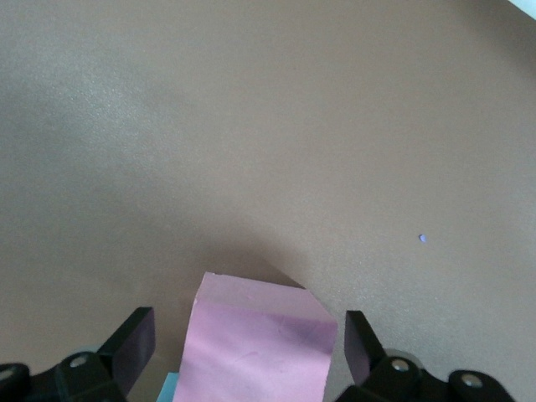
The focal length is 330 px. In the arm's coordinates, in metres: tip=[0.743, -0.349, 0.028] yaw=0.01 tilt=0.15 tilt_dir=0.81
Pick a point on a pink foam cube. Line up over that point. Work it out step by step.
Pink foam cube: pixel (255, 343)
Going straight down, the gripper lands at: (250, 327)
Offset right in the picture ≈ 0.001 m
Offset up in the picture ≈ 0.004 m
Picture right, in the arm's axes = (cos(yaw), sin(yaw)) = (cos(0.01), sin(0.01)) = (1.000, 0.010)
Picture up, in the arm's axes = (-sin(yaw), cos(yaw)) = (-0.010, 1.000)
Move = offset right · picture right + offset up · picture up = 0.001 · (1.000, 0.010) + 0.004 · (-0.010, 1.000) = (0.001, 0.004) m
Goal = tip + move = (0.743, -0.349) + (0.001, 0.004) = (0.744, -0.345) m
Distance to move = √(0.001² + 0.004²) = 0.004 m
Already lined up (within 0.02 m)? 0.004 < 0.02, so yes
